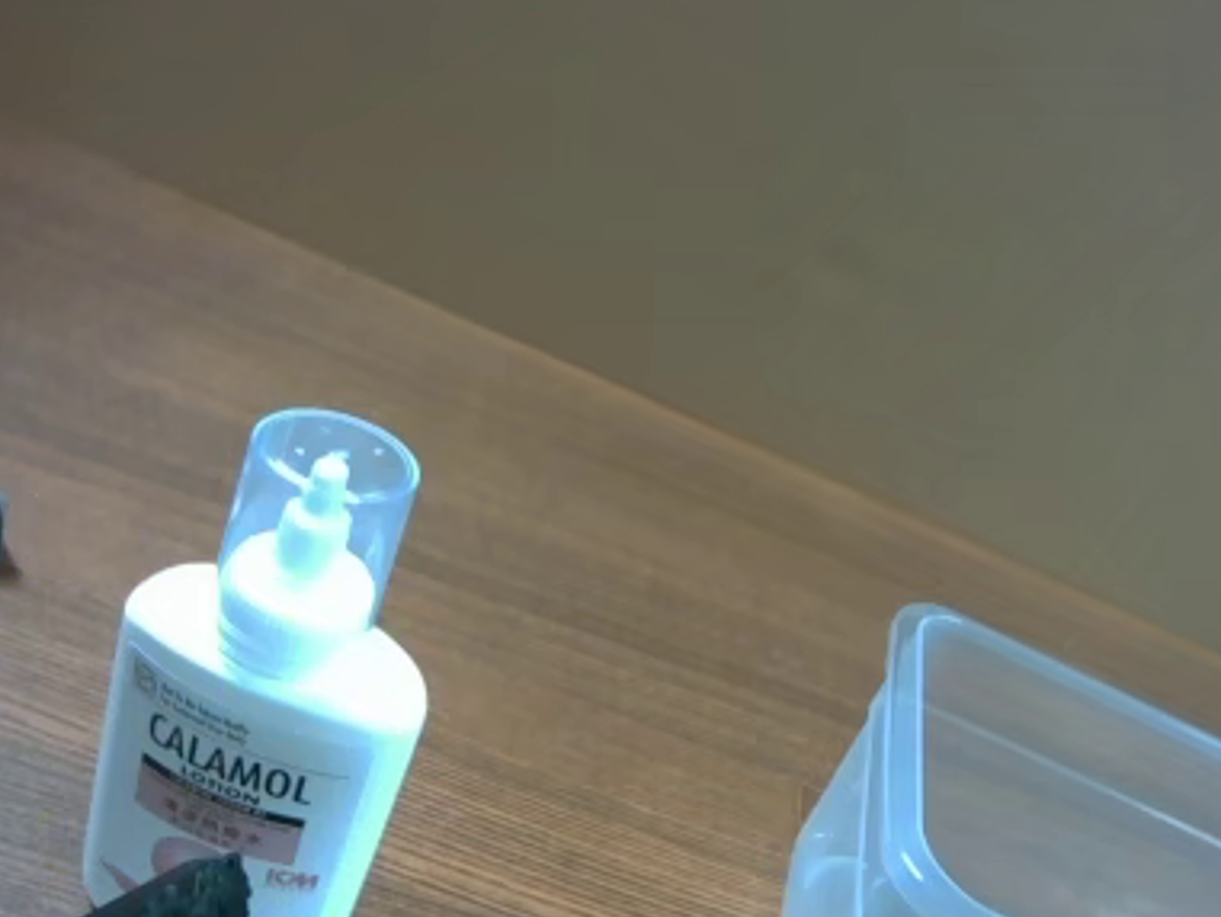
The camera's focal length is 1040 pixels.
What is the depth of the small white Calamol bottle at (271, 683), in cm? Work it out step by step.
Physical size: about 5.9 cm
Edges: (123, 630), (419, 736)
Size in the image = sqrt((419 - 123)^2 + (736 - 630)^2) = 314 px
Depth = focal length * physical size / size in the image = 1040 * 5.9 / 314 = 19.5 cm
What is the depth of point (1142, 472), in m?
0.63
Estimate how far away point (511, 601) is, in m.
0.40
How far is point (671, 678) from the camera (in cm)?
40.9
